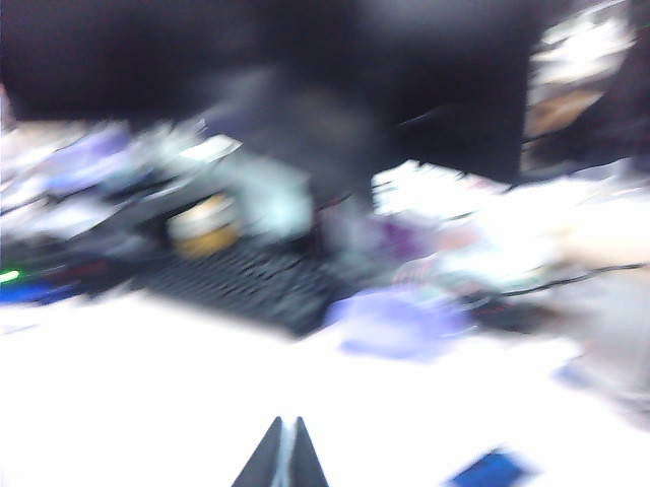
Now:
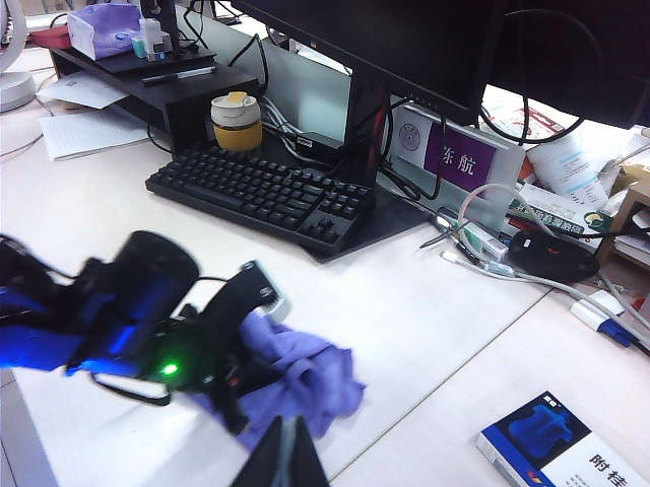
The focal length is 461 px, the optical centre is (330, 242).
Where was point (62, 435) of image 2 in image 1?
out of view
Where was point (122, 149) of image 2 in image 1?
hidden
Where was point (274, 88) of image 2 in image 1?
[246, 189]
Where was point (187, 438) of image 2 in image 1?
out of view
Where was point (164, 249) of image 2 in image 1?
moved
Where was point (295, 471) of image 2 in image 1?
on the gripper
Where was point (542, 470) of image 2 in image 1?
out of view
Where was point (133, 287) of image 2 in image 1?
moved
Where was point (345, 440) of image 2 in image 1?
out of view
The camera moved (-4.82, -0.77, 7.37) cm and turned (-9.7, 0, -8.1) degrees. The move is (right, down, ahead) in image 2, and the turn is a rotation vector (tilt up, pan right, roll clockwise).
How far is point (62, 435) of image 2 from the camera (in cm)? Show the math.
In image 1: out of view, so can't triangulate
Depth by eye ≈ 44.5 cm
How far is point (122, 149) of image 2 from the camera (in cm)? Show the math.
In image 1: hidden, so can't triangulate
Depth by eye ≈ 91.3 cm
